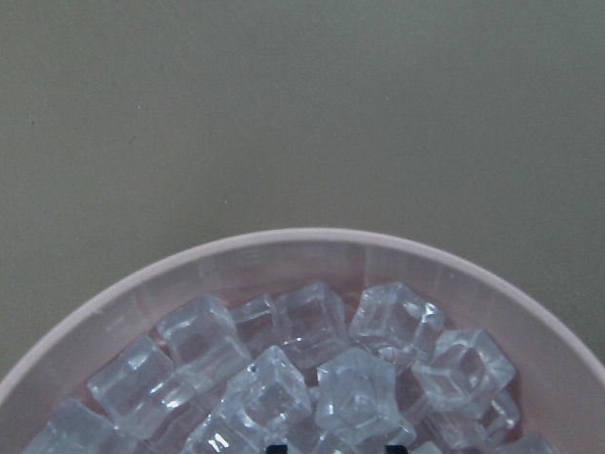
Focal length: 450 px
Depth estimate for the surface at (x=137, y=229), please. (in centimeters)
21.7
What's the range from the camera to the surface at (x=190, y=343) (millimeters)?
154
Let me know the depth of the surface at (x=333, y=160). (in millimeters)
226
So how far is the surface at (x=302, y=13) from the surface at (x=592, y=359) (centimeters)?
22.6
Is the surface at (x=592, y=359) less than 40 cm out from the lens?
yes
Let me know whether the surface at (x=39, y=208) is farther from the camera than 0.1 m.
yes
